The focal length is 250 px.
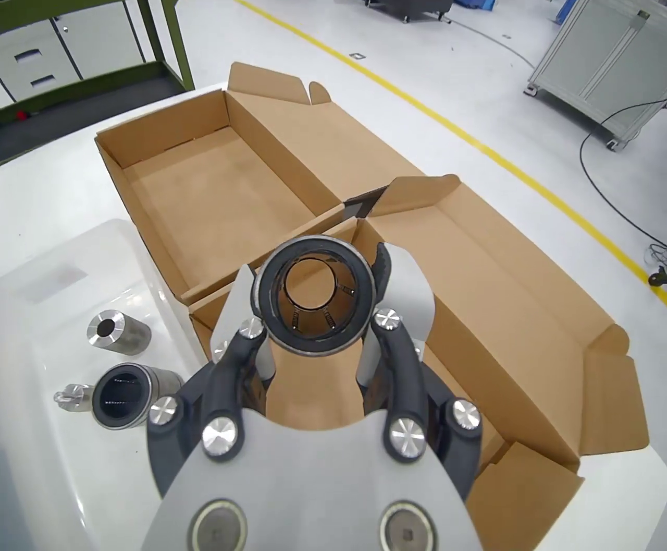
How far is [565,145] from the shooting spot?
1.705 meters

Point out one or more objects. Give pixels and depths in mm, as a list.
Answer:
- black-rimmed linear bearing [316, 295]: 318 mm
- plain metal cylinder [117, 332]: 237 mm

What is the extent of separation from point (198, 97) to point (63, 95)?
0.832 meters

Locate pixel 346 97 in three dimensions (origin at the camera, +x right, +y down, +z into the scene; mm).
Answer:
(141, -1131, 1657)

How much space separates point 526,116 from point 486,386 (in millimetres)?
2506

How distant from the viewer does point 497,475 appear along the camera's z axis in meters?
0.223

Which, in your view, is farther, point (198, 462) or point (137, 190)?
point (137, 190)

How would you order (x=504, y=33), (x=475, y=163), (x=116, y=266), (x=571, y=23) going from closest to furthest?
1. (x=116, y=266)
2. (x=475, y=163)
3. (x=571, y=23)
4. (x=504, y=33)

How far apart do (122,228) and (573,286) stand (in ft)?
1.931

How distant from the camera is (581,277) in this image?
1.132 metres

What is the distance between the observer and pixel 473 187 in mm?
1353

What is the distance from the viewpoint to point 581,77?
5.663 feet

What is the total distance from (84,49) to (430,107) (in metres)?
2.097

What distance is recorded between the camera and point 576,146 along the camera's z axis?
172.2 cm

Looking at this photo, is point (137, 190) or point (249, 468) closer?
point (249, 468)

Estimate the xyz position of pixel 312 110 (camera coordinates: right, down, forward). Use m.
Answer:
(-0.028, -0.321, 0.512)

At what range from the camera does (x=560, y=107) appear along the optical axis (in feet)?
6.624

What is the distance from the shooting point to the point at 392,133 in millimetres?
1506
